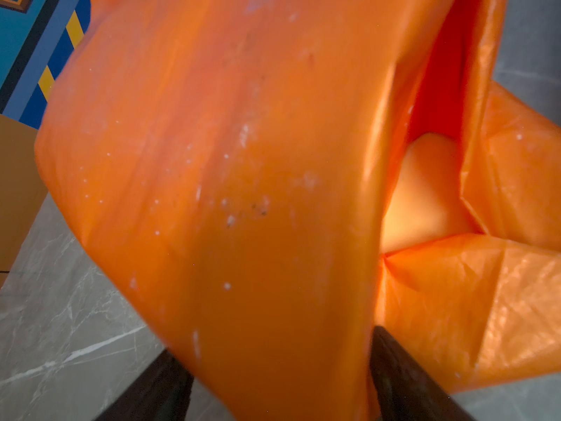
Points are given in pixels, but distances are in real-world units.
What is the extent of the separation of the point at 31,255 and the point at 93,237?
0.34 meters

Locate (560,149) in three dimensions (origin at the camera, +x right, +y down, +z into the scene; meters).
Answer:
(0.107, -0.022, 0.087)

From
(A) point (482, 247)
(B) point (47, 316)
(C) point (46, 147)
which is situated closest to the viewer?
(A) point (482, 247)

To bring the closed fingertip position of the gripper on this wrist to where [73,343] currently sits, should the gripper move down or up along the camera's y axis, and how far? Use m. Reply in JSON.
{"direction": "down", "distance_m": 0.064}

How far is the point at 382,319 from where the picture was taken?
0.324 ft

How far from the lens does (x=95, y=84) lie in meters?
0.12

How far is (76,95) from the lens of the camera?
4.77 inches

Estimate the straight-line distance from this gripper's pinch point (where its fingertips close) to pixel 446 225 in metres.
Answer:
0.08

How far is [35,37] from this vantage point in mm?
315

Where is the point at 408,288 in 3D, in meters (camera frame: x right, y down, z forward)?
(0.054, 0.031, 0.098)

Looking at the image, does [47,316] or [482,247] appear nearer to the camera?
[482,247]

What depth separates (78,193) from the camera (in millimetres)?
106

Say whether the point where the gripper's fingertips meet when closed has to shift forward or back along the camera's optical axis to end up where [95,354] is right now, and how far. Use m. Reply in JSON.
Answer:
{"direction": "forward", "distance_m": 0.105}

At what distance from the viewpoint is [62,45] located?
13.20 inches

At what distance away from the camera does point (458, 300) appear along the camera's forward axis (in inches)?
3.51

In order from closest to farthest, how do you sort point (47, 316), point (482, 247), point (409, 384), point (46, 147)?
point (409, 384) → point (482, 247) → point (46, 147) → point (47, 316)

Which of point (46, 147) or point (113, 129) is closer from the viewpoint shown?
point (113, 129)

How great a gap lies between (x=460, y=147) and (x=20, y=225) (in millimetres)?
534

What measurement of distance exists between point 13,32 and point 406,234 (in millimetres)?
493

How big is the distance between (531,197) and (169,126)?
137mm

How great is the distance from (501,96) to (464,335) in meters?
0.10

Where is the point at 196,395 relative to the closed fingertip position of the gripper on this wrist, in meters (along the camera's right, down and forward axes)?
(-0.052, 0.055, 0.048)

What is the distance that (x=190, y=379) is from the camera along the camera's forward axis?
8.4 centimetres

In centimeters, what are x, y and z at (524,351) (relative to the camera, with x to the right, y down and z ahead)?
(8.4, 4.5, 8.0)

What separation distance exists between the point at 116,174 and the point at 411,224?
0.13 metres

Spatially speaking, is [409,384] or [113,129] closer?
[409,384]

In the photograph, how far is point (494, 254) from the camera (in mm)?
87
